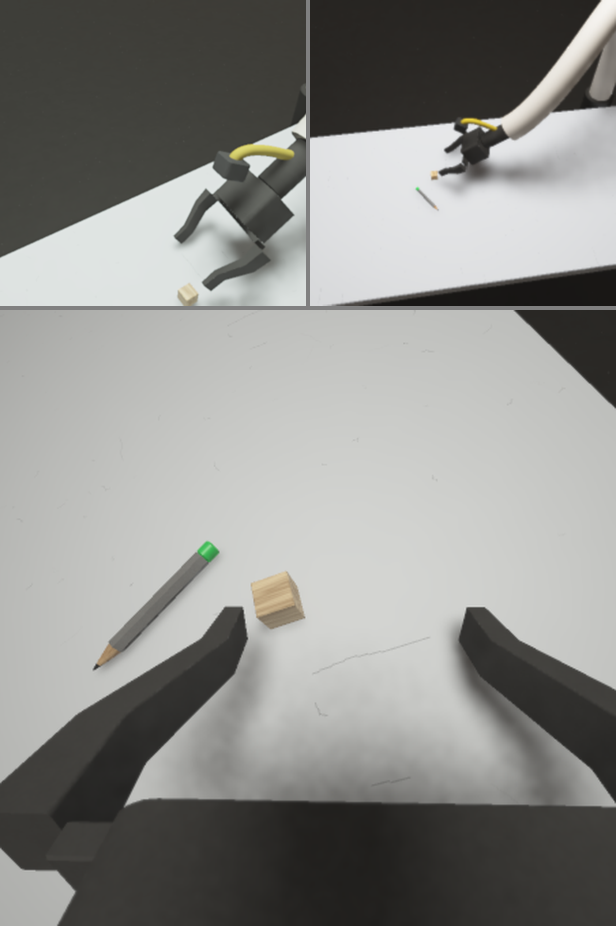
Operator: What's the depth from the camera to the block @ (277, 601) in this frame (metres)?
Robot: 0.147 meters.
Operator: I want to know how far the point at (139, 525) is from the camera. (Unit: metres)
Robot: 0.217 meters.
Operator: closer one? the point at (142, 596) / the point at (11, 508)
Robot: The point at (142, 596).
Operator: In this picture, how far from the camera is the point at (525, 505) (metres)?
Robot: 0.149 meters.
